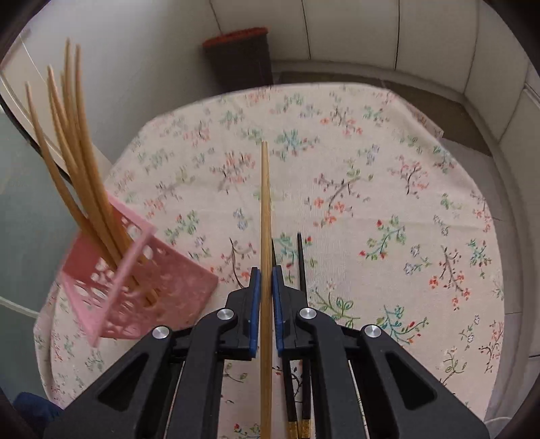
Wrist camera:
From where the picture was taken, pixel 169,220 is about 23.4 centimeters away.
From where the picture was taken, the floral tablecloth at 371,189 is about 19.3 centimeters away.
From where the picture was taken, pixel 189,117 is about 34.2 centimeters away.
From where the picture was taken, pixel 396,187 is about 18.7 centimeters away.
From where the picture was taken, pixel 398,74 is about 62.8 centimeters away.
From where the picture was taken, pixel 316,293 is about 16.0 centimeters away.
